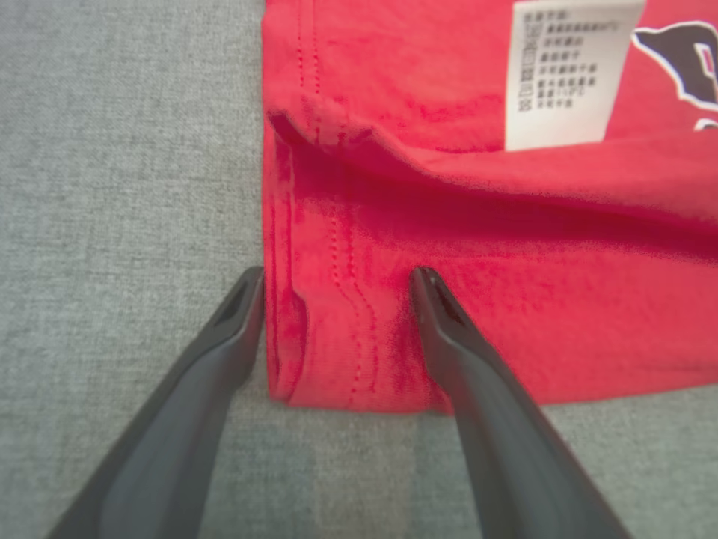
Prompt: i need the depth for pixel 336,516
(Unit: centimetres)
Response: About 8.1 cm.

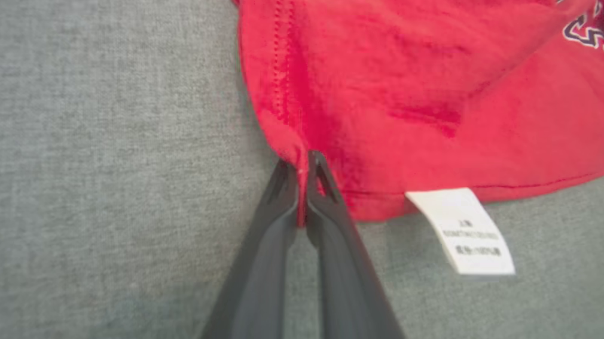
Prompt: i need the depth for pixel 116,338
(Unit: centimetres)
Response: About 8.0 cm.

